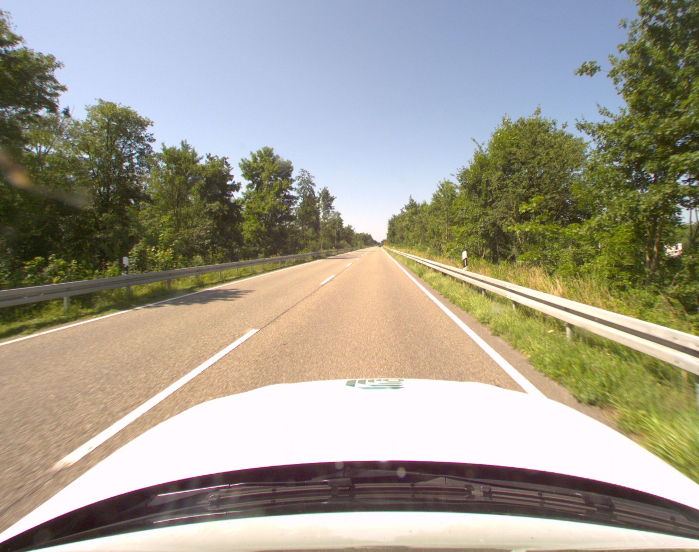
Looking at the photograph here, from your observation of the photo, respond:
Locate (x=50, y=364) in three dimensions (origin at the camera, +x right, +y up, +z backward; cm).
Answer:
(-396, -114, -514)

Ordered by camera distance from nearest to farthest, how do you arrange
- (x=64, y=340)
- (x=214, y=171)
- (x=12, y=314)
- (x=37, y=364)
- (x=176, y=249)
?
(x=37, y=364) → (x=64, y=340) → (x=12, y=314) → (x=176, y=249) → (x=214, y=171)

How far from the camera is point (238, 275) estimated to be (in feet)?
59.4

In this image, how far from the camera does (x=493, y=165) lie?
67.5ft

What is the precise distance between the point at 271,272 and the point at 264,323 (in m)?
14.4

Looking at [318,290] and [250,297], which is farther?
[318,290]

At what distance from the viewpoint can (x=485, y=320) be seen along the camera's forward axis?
22.3ft

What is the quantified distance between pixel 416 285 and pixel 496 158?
1139 centimetres

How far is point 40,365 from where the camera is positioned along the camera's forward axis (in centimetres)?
510

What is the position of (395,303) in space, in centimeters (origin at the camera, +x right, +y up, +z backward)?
(122, -68, -932)

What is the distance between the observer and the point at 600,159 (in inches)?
333

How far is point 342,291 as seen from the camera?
12014 millimetres

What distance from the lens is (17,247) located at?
2776 cm

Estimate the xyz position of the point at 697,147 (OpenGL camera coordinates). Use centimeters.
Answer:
(796, 287, -750)

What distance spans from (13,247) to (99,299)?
23.5m

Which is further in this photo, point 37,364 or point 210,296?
point 210,296

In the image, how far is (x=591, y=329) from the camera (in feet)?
13.5

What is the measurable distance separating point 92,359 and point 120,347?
61cm

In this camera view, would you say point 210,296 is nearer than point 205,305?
No

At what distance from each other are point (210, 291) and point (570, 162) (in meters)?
17.1

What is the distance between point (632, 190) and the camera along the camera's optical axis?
24.7 ft

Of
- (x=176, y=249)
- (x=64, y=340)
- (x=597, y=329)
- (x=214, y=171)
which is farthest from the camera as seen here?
(x=214, y=171)

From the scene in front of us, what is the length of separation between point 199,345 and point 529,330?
5024 millimetres
